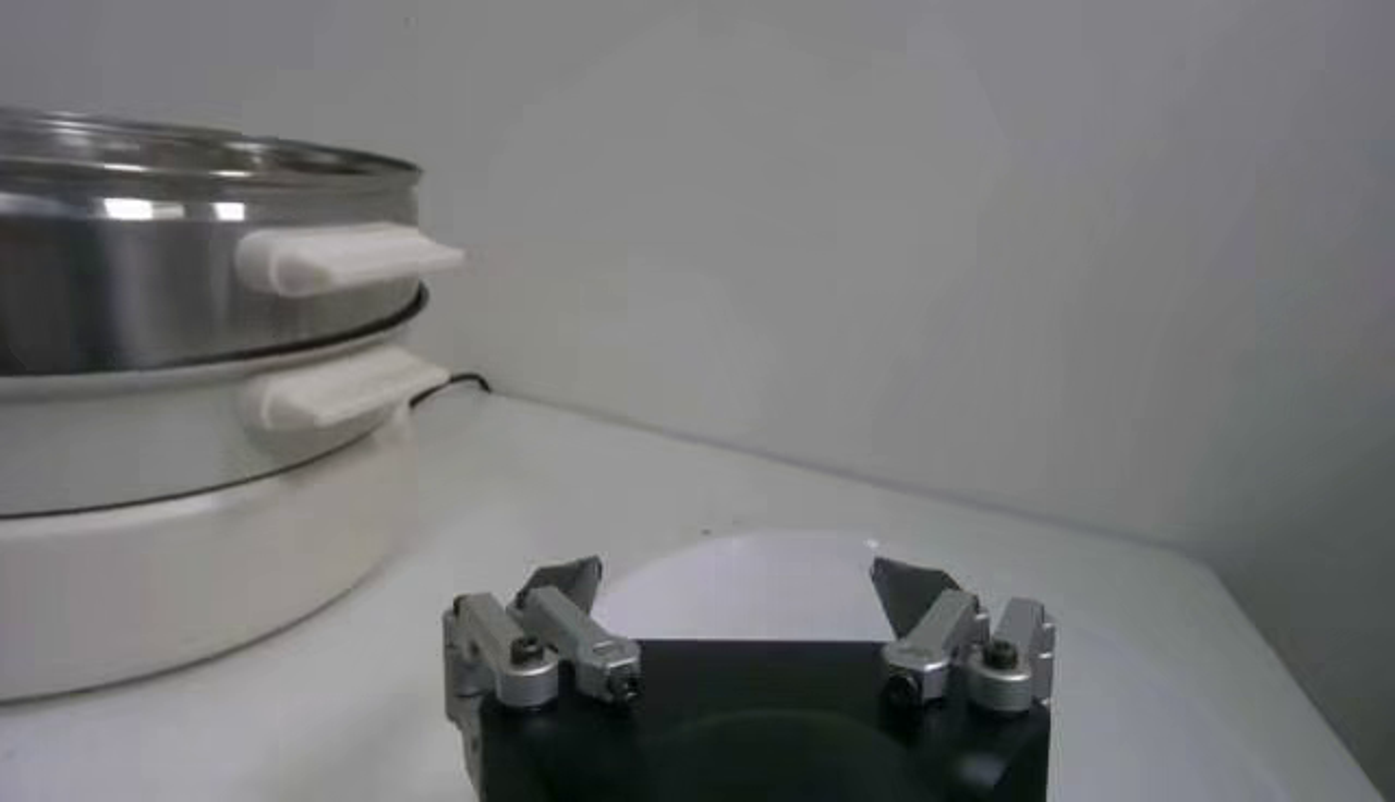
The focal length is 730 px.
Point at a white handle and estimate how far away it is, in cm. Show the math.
Position in the image: (297, 262)
Endpoints: (236, 266), (462, 252)
Apparent span = √((462 − 236)² + (266 − 252)²) = 226 px
Actual span ≈ 9.2 cm
Distance = focal length × actual span / apparent span = 730 × 9.2 / 226 = 29.7 cm
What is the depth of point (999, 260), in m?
0.530
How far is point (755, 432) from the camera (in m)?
0.634
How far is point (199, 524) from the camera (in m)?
0.299
